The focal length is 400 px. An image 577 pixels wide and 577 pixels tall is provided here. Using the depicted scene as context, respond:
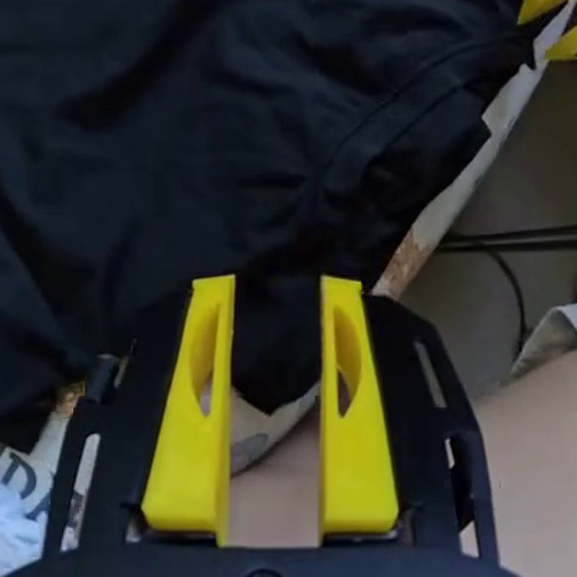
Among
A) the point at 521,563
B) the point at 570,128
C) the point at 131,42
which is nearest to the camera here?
the point at 521,563

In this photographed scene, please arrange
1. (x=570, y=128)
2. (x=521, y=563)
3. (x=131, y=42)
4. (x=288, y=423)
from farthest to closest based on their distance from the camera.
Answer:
(x=570, y=128)
(x=288, y=423)
(x=131, y=42)
(x=521, y=563)

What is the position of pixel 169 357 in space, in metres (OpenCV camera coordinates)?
(-0.028, 0.016, 0.090)

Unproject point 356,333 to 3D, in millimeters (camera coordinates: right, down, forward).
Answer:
(17, 11, 98)

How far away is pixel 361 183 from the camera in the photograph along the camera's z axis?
21.4 cm

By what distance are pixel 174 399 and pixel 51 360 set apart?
172 millimetres

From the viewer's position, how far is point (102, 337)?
216 millimetres

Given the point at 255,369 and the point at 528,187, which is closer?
the point at 255,369

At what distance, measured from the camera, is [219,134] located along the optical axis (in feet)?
0.714

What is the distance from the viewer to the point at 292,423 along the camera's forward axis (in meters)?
0.272

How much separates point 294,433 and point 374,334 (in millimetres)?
201

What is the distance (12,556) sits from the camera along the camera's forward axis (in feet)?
0.610

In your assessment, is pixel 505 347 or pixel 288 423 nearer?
pixel 288 423

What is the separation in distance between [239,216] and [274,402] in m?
0.108

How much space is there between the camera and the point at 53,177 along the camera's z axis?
0.688ft

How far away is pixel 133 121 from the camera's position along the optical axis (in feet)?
0.709

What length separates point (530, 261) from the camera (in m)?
0.828

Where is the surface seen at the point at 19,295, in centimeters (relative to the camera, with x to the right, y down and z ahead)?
(-15.3, 0.6, 20.0)

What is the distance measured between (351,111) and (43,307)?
21.2 cm

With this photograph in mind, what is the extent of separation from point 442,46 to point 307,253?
0.163m

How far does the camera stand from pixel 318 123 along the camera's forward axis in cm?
21.7

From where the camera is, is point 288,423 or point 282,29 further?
point 288,423

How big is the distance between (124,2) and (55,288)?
18.6 centimetres
